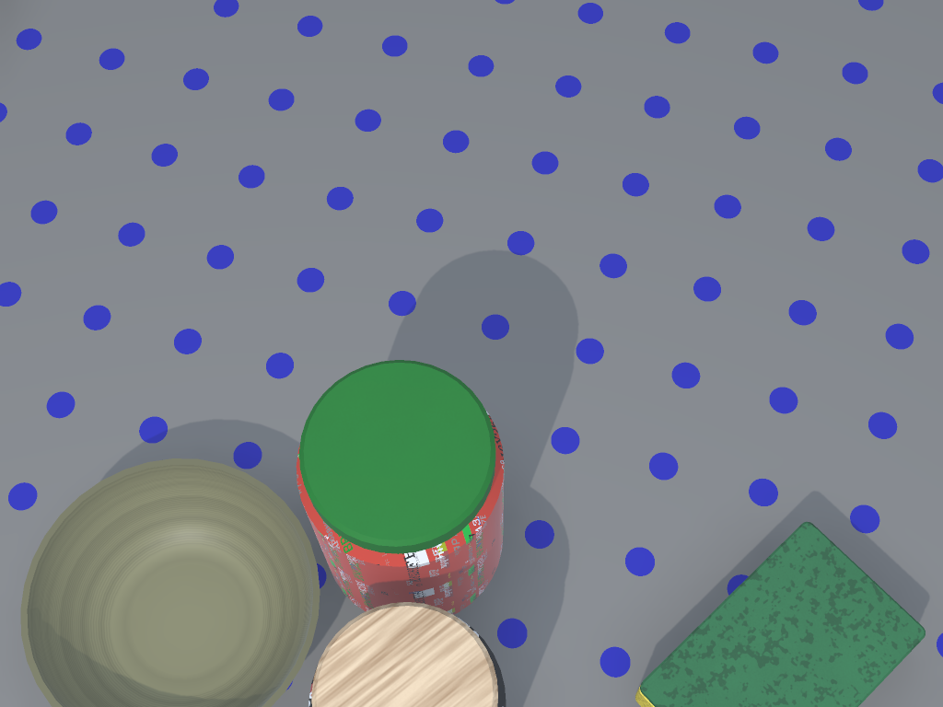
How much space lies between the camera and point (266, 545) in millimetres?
696

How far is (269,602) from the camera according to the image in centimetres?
69.3

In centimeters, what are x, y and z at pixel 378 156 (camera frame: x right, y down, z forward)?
(-5.0, -10.5, 79.2)

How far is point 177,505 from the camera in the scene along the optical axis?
2.301 feet

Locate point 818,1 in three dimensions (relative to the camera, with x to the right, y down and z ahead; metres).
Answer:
(0.194, -0.197, 0.826)

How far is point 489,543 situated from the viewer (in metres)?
0.634

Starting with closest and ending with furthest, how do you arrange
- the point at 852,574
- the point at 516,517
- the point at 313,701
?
the point at 313,701 → the point at 852,574 → the point at 516,517

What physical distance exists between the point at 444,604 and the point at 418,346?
14.5 centimetres

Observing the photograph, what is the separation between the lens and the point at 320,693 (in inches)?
22.55

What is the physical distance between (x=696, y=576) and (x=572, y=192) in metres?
0.214

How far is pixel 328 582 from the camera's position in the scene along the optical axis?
0.704 meters

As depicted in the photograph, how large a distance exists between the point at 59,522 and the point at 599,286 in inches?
11.43

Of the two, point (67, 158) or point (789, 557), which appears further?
point (67, 158)

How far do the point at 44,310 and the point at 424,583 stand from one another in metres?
0.272

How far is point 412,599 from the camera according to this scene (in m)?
0.642

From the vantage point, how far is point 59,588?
0.680m

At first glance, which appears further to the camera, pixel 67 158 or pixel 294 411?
pixel 67 158
